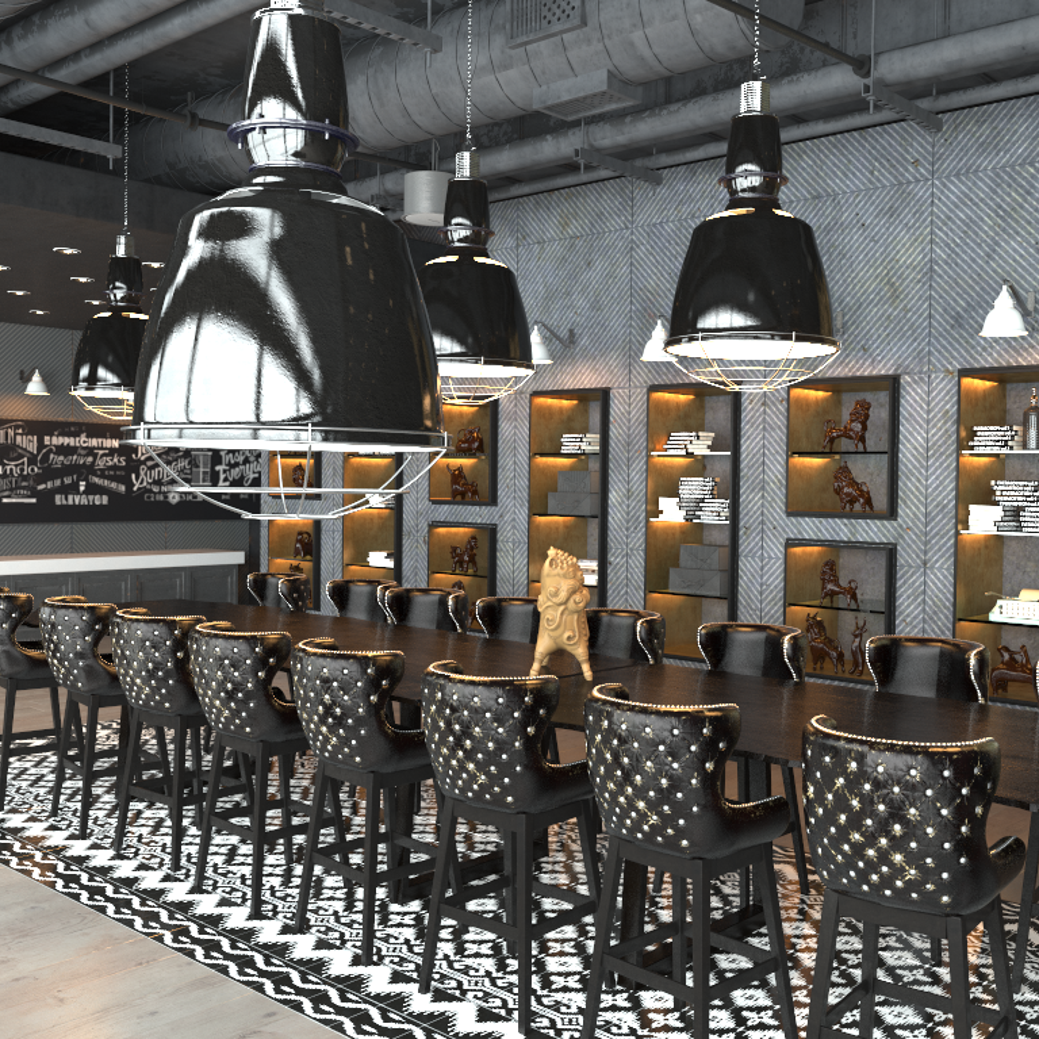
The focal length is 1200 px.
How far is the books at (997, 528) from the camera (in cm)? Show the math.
Opposite edges: (966, 529), (1020, 528)
Real size ≈ 30.5 cm
Apparent size = √((1020 - 966)² + (529 - 528)²) = 54 px
Depth = focal length × real size / apparent size = 1200 × 30.5 / 54 = 677.8 cm
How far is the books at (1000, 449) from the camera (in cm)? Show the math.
Opposite edges: (970, 449), (1023, 448)
Real size ≈ 29.9 cm
Apparent size = √((1023 - 970)² + (449 - 448)²) = 53 px
Depth = focal length × real size / apparent size = 1200 × 29.9 / 53 = 677.0 cm
